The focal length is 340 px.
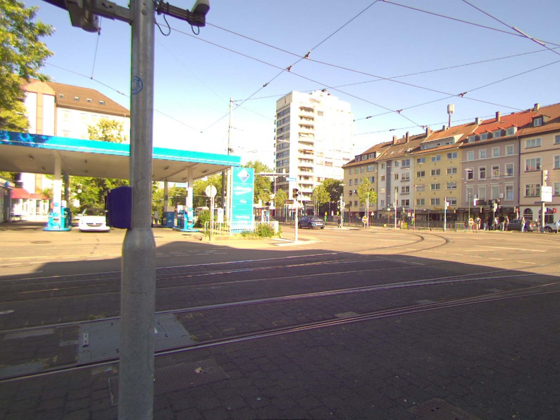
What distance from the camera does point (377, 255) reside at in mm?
11071

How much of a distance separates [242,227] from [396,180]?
2502 inches

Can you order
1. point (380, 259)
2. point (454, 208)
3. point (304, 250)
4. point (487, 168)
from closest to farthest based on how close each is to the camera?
point (380, 259), point (304, 250), point (487, 168), point (454, 208)

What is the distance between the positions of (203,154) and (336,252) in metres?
13.9

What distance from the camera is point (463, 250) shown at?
44.0 feet

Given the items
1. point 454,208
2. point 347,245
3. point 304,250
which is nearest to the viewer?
point 304,250

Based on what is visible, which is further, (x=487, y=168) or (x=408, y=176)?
(x=408, y=176)

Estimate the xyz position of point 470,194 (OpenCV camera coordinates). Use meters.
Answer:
(34.06, -2.65, 60.63)

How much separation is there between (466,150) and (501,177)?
8.19 meters

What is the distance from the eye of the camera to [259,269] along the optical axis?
8.11 m

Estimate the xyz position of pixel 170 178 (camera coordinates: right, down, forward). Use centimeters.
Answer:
(-1166, -323, 3701)

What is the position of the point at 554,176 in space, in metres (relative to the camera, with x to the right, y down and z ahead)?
(40.33, -4.67, 49.50)

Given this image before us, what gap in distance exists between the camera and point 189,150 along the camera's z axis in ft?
74.5

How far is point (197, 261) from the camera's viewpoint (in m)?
9.52

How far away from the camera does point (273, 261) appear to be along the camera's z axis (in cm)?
961

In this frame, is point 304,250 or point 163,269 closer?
point 163,269

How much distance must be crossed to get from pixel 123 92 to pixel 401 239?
62.3ft

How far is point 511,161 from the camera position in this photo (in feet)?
179

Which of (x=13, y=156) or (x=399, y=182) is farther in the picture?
(x=399, y=182)

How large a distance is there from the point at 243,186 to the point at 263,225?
2.47 meters

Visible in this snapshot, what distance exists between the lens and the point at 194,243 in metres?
15.7

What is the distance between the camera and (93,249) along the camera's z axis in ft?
43.9

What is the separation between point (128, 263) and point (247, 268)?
11.2ft
